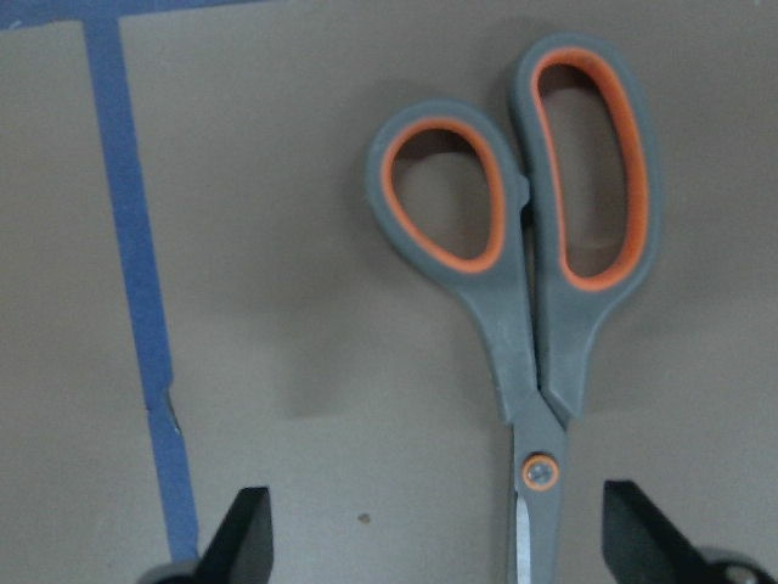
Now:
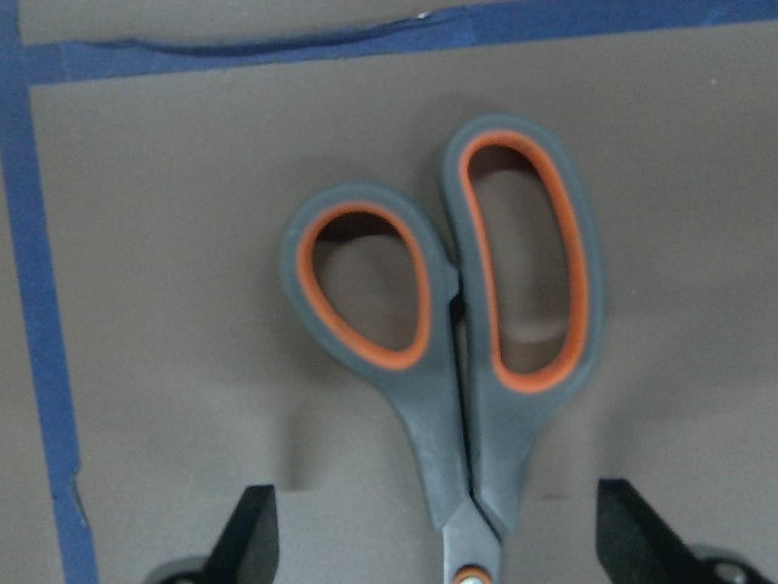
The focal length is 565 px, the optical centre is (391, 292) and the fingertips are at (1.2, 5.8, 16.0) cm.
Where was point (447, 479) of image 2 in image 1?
[518, 373]
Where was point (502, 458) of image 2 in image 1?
[568, 351]
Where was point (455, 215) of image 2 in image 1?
[526, 128]
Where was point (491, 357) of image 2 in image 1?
[559, 259]
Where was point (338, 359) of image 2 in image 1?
[417, 265]
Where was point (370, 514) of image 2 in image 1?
[443, 413]
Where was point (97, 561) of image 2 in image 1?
[190, 467]
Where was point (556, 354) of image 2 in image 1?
[617, 255]
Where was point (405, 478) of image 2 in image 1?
[475, 377]
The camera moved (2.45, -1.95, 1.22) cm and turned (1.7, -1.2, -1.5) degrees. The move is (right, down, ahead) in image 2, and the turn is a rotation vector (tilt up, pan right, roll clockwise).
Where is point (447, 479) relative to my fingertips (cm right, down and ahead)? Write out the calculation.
In image 1: (518, 373)
Lens distortion: small
Without the rotation = (518, 373) rotated by (-1.7, 1.2, 1.5) degrees = (529, 394)
Parallax in y = 394 - 479 = -85 px
Pixels from centre = 394 - 292 = 102 px
Depth = (focal length * move down - pixels from centre * move ahead) / parallax = (565 * (-1.95) - 102 * 1.22) / (-85) = (-1101.75 - 124.44) / (-85) = -1226.19 / (-85) = 14.4 cm
Right of the camera = (x - centre x) * depth / focal length = (447 - 391) * 14.4 / 565 = 1.4 cm
Down from the camera = (y - centre y) * depth / focal length = (479 - 292) * 14.4 / 565 = 4.8 cm
Offset = (right, down, depth) - fingertips = (1.4, 4.8, 14.4) - (1.2, 5.8, 16.0) = (0.2, -1.0, -1.6) cm
Is that point where the fingertips would close? maybe
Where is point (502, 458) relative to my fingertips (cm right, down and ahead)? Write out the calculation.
In image 1: (568, 351)
Lens distortion: small
Without the rotation = (568, 351) rotated by (-1.7, 1.2, 1.5) degrees = (580, 373)
Parallax in y = 373 - 458 = -85 px
Pixels from centre = 373 - 292 = 81 px
Depth = (focal length * move down - pixels from centre * move ahead) / parallax = (565 * (-1.95) - 81 * 1.22) / (-85) = (-1101.75 - 98.82) / (-85) = -1200.57 / (-85) = 14.1 cm
Right of the camera = (x - centre x) * depth / focal length = (502 - 391) * 14.1 / 565 = 2.8 cm
Down from the camera = (y - centre y) * depth / focal length = (458 - 292) * 14.1 / 565 = 4.1 cm
Offset = (right, down, depth) - fingertips = (2.8, 4.1, 14.1) - (1.2, 5.8, 16.0) = (1.6, -1.7, -1.9) cm
Is that point where the fingertips would close? maybe
